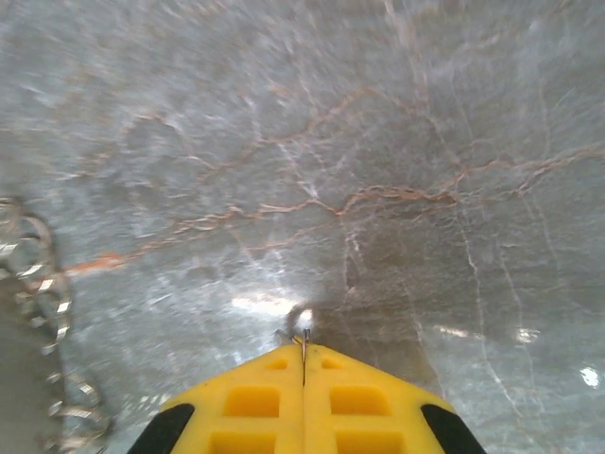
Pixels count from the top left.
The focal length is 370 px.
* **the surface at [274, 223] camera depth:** 11.1 centimeters.
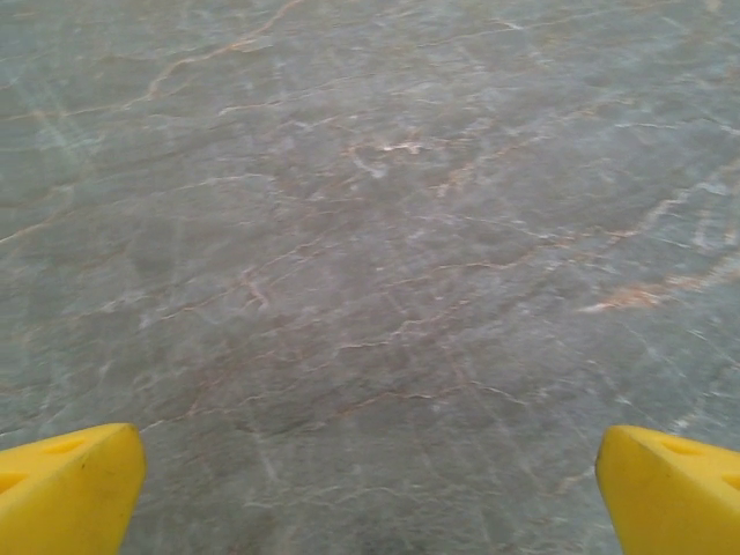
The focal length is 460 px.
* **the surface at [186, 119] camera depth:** 25.4 centimeters.
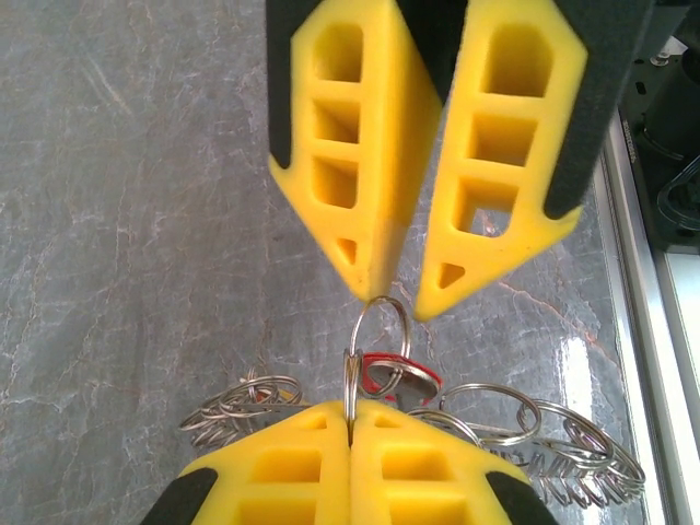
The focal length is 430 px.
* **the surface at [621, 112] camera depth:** 34.5 centimeters.
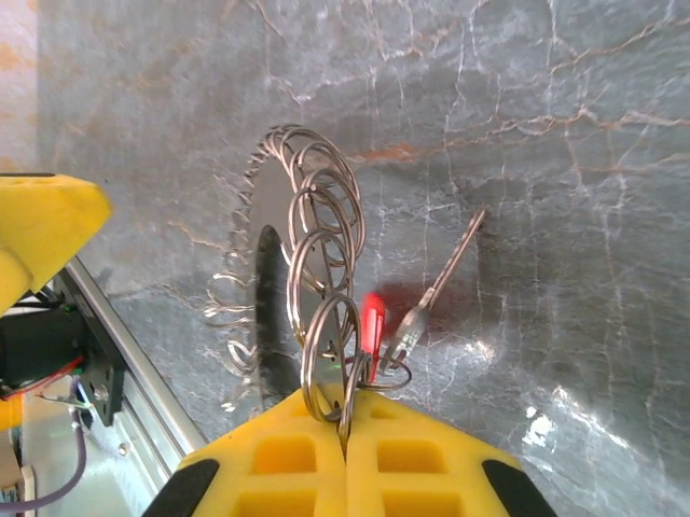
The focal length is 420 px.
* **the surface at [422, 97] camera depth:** 13.2 centimeters.
